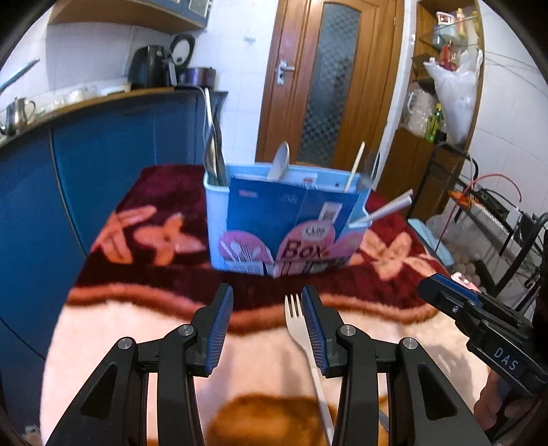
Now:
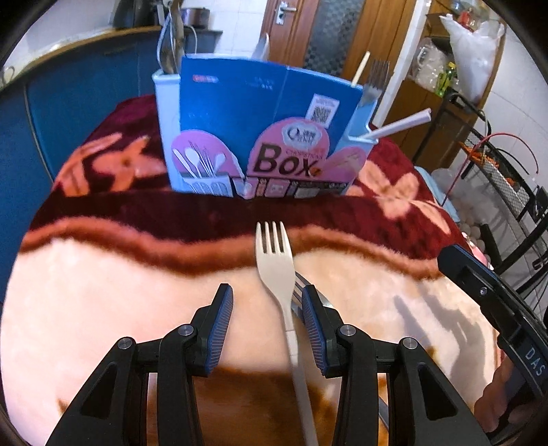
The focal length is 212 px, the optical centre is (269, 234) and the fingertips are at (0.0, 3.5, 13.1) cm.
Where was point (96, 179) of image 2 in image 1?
[138, 249]
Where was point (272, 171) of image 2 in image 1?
[294, 256]
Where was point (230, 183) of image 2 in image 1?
[262, 266]
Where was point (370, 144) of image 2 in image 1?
[365, 227]
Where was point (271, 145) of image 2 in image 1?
[294, 241]
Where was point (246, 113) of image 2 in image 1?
[277, 219]
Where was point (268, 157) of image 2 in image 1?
[291, 248]
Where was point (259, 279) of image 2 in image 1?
[289, 335]
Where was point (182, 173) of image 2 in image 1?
[225, 257]
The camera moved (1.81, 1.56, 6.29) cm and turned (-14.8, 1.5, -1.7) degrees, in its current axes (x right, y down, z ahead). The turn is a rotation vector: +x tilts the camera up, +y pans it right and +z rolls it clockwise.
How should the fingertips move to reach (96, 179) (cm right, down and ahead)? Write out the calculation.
Match in image 1: (138, 249)
Lens distortion: too large to triangulate
Estimated depth ≈ 18.2 cm
Right of the camera ≈ -20.6 cm
Down from the camera ≈ -6.6 cm
Offset = (right, down, depth) - fingertips = (-20.6, -6.6, 18.2) - (0.0, 3.5, 13.1) = (-20.6, -10.1, 5.1) cm
Between the fingers? no
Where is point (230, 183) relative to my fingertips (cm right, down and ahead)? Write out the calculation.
Match in image 1: (262, 266)
Lens distortion: small
Corrected for the turn = (262, 266) rotated by (14.8, -1.5, 1.7) degrees = (256, 211)
Shift in y = 211 - 183 = 28 px
Pixels from centre = 211 - 234 = -23 px
Depth = (focal length * move down - pixels from centre * move ahead) / shift = (212 * 1.56 - (-23) * 6.29) / 28 = (330.72 - (-144.67)) / 28 = 475.39 / 28 = 17.0 cm
Right of the camera = (x - centre x) * depth / focal length = (230 - 269) * 17.0 / 212 = -3.1 cm
Down from the camera = (y - centre y) * depth / focal length = (183 - 234) * 17.0 / 212 = -4.1 cm
Offset = (right, down, depth) - fingertips = (-3.1, -4.1, 17.0) - (0.0, 3.5, 13.1) = (-3.1, -7.6, 3.9) cm
Between the fingers? no
